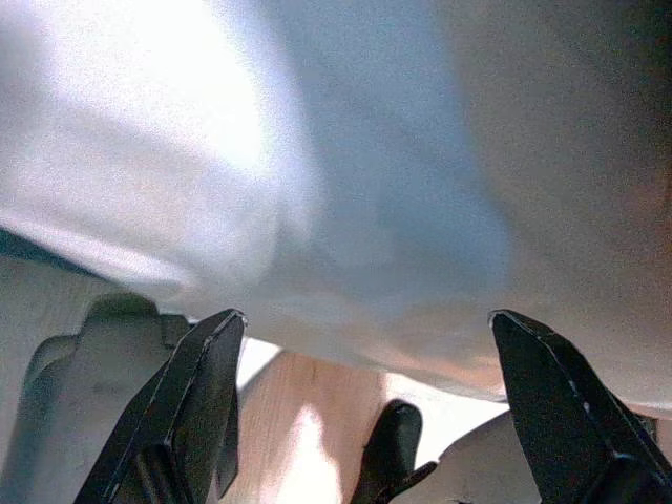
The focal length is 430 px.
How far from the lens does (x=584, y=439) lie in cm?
7.2

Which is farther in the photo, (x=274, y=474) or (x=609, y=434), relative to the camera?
(x=274, y=474)

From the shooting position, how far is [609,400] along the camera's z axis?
0.075 m

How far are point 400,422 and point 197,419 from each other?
575 millimetres

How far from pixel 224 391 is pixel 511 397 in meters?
0.067

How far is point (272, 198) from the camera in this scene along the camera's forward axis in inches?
4.08

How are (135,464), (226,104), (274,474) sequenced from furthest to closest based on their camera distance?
1. (274,474)
2. (226,104)
3. (135,464)

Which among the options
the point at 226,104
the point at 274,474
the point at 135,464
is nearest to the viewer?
the point at 135,464

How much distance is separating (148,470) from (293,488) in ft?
1.862

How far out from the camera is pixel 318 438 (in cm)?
57.6

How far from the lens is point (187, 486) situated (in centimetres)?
7.5

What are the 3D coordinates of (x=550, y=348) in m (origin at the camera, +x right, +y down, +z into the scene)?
(0.043, 0.019, 0.085)

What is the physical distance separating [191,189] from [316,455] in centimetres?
55.4

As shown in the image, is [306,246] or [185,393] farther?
[306,246]

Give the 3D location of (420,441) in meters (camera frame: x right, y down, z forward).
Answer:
(0.122, 0.280, 0.626)

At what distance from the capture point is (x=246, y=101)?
91 millimetres

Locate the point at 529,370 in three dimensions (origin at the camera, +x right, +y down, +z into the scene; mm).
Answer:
(42, 26, 92)

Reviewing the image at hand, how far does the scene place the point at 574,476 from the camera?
0.077 m

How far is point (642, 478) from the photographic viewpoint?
65 millimetres

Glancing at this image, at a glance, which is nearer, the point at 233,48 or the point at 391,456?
the point at 233,48

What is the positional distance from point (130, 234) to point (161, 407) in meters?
0.063

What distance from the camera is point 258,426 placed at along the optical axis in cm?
54.4

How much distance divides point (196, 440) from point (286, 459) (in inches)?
21.21
